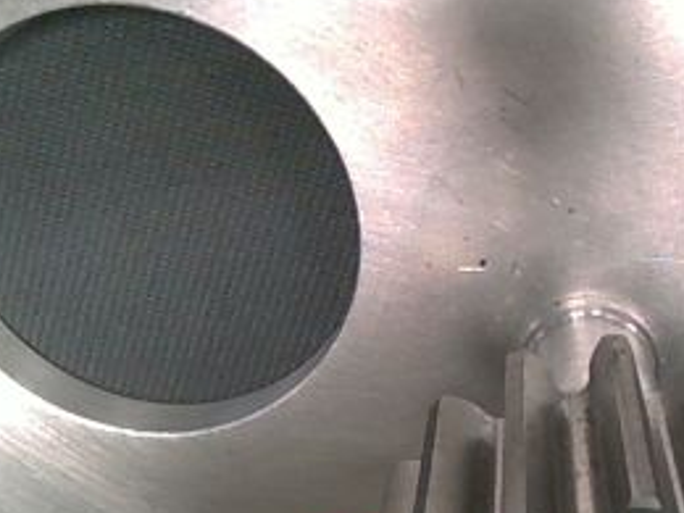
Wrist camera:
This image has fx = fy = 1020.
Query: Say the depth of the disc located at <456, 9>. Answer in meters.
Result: About 0.101 meters.
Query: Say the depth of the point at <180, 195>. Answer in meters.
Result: About 0.120 meters.
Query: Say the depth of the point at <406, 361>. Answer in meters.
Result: About 0.116 meters.
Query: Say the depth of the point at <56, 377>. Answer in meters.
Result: About 0.129 meters.
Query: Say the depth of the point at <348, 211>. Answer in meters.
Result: About 0.117 meters.
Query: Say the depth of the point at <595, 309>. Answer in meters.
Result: About 0.109 meters.
